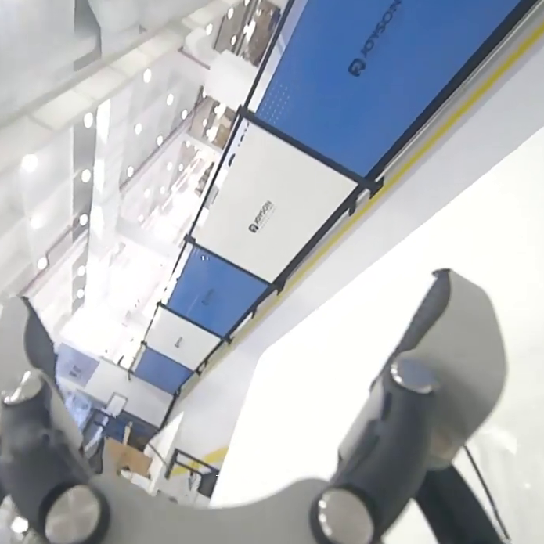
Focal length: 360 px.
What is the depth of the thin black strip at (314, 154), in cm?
249.8
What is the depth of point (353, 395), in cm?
41.7
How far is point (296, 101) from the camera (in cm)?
224.8
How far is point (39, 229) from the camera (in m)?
7.778
